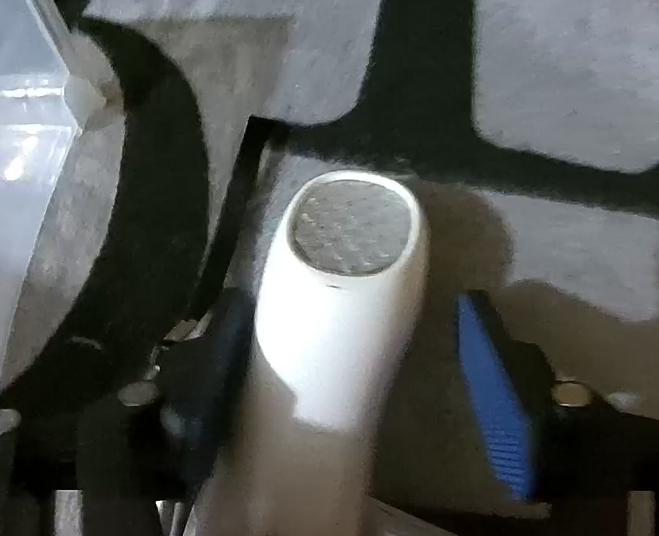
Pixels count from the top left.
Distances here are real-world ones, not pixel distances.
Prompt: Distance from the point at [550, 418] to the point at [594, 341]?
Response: 7.0 centimetres

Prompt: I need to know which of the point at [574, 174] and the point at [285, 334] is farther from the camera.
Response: the point at [574, 174]

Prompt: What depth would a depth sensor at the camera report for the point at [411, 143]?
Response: 15.6 centimetres

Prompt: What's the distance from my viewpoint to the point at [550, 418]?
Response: 7.3 centimetres

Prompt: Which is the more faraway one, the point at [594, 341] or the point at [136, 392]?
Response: the point at [594, 341]

